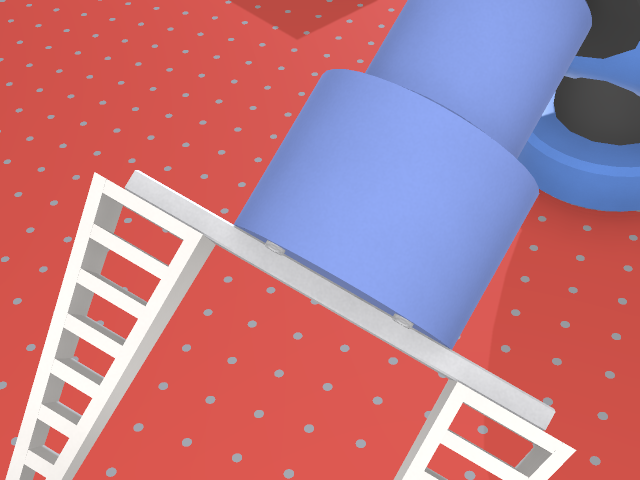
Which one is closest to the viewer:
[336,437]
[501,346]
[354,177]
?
[354,177]

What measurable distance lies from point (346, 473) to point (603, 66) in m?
0.27

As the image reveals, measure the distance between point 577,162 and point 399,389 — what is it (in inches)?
7.18

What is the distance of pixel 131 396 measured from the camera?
1.518 ft

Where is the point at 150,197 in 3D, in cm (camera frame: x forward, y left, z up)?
(22.5, 4.2, 1.1)

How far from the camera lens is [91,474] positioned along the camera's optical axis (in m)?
0.43

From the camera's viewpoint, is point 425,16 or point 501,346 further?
point 501,346

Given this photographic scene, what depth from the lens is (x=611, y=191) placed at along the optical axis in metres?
0.54

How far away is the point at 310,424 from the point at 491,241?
0.26 metres

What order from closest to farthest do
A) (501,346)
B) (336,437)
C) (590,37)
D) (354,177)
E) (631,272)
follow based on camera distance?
(354,177)
(590,37)
(336,437)
(501,346)
(631,272)

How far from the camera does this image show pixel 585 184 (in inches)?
21.21

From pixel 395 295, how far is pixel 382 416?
0.26m

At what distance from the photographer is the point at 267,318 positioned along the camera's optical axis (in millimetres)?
498

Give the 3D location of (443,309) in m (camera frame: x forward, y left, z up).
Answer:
(0.206, -0.028, -0.016)

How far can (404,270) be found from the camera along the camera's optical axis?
0.20 meters

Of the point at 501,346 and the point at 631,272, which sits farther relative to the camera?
the point at 631,272

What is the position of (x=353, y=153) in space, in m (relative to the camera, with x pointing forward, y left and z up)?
(0.203, -0.008, 0.020)

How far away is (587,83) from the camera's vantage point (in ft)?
1.73

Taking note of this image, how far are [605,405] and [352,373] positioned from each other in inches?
5.03

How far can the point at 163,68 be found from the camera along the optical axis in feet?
2.25

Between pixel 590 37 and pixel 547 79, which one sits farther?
pixel 590 37

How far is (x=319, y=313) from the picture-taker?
50.0 centimetres

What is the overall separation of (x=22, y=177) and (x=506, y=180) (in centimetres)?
45.8
